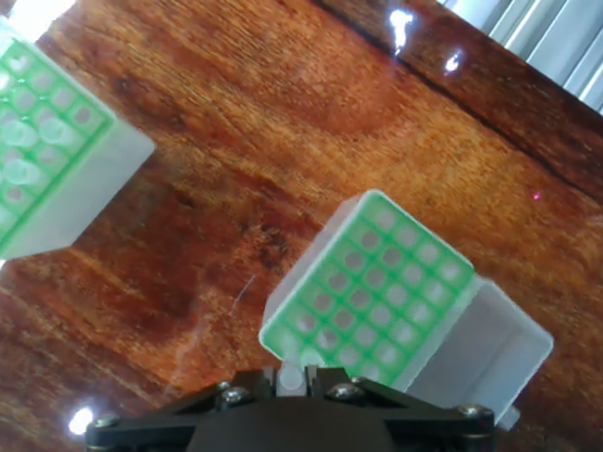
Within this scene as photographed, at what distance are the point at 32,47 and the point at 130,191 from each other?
6.14 inches

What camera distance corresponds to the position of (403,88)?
0.49 meters

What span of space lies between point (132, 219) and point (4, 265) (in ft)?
0.38

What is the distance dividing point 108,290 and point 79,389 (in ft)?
0.29

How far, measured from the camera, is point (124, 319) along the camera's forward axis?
1.602 ft

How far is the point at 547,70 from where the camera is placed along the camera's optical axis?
49.5cm

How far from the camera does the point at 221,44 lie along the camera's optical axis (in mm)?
490

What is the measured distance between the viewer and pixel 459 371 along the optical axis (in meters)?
0.46

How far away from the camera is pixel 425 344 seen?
35.6cm

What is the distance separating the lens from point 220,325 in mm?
489

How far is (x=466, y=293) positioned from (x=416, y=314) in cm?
3.5

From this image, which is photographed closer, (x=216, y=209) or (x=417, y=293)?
(x=417, y=293)

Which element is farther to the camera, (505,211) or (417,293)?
(505,211)

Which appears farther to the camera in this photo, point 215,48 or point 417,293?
point 215,48

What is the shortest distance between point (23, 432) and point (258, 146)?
1.037 feet

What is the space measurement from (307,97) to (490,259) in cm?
21.1

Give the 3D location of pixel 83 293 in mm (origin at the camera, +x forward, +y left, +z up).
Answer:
(488, 187, -58)

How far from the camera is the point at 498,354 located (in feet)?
1.45

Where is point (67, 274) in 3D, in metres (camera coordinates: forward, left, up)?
(0.489, 0.201, -0.041)

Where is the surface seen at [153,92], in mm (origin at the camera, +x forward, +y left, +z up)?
(490, 127, 116)

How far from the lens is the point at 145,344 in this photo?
0.49m
